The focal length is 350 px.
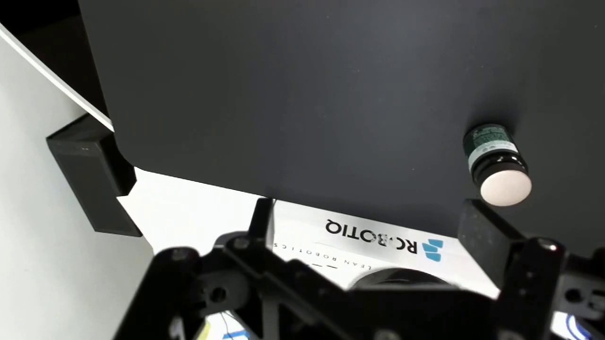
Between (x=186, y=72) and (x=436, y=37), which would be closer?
(x=436, y=37)

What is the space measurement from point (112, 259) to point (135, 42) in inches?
49.56

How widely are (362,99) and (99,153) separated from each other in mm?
979

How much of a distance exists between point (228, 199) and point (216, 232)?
0.090 metres

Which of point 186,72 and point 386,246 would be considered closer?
point 186,72

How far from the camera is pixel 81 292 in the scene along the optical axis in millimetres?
1360

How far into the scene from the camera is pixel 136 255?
1.654 metres

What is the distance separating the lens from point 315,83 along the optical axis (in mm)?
515

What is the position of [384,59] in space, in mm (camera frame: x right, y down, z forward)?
(111, -153, 474)

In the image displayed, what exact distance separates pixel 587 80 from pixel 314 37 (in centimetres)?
35.1

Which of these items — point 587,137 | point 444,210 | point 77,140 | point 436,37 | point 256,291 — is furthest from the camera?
point 77,140

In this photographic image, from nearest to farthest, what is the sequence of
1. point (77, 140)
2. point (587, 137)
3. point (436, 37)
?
point (436, 37)
point (587, 137)
point (77, 140)

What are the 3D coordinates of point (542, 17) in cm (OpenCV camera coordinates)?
(28.0, -18.1, 40.8)

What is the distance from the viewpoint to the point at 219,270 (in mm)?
111

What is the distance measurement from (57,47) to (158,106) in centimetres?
78.1

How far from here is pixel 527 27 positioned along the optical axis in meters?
0.416

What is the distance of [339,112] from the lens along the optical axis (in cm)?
53.3

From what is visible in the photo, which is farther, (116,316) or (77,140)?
(116,316)

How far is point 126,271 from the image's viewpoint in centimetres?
160.5

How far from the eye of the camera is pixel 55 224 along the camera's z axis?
48.33 inches

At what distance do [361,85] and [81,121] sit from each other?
3.808ft

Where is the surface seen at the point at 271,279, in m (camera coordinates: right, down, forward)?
(-0.009, 0.028, 0.090)

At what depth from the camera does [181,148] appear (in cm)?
64.8
